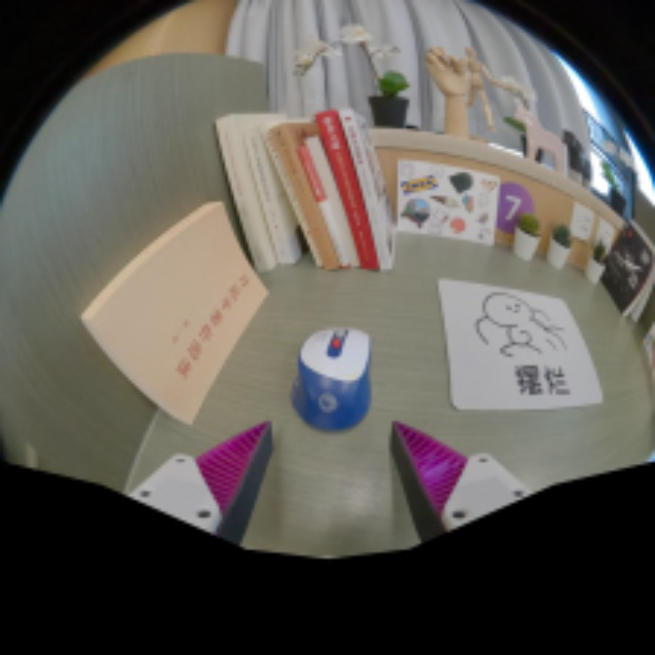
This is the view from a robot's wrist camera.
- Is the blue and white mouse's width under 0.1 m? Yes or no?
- Yes.
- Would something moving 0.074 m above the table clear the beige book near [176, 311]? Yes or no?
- No.
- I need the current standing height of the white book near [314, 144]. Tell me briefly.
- It's 0.192 m tall.
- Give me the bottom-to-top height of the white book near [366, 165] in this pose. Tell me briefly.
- I'd say 0.221 m.
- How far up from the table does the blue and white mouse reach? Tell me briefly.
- It stands 0.040 m high.
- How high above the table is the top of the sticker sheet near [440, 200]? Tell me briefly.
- It reaches 0.134 m.
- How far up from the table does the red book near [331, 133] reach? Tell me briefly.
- I'd say 0.230 m.
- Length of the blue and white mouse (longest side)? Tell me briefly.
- I'd say 0.088 m.
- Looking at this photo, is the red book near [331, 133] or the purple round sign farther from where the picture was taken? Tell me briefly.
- The purple round sign is more distant.
